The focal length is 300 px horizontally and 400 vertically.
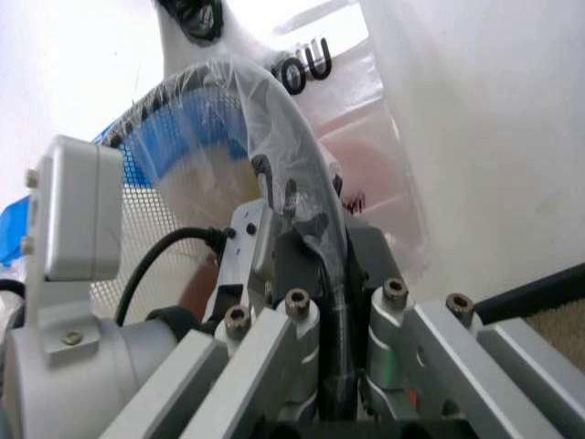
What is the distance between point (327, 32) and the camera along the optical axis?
1.008ft

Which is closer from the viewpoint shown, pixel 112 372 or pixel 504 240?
pixel 112 372

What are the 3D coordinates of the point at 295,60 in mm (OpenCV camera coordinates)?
(7, -130, 320)

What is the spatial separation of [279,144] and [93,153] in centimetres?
7.5

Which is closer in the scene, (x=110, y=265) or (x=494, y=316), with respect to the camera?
(x=110, y=265)

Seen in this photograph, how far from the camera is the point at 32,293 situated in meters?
0.112

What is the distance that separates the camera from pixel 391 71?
13.94 inches

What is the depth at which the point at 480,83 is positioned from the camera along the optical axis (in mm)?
348

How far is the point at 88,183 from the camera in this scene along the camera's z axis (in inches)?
4.55

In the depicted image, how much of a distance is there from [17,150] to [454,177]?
647 mm

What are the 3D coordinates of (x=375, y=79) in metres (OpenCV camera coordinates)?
(0.090, -0.112, 0.310)

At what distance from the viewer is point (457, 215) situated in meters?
0.418

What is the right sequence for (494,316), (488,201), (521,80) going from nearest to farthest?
(521,80), (488,201), (494,316)

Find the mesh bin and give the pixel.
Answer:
(156, 205)

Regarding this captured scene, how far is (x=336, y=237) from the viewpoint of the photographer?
0.110 meters

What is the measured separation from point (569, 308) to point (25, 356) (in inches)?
24.63

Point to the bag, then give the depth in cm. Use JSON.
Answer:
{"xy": [273, 120], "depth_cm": 11.6}

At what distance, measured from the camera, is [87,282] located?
116mm

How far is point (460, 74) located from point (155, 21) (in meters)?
0.352
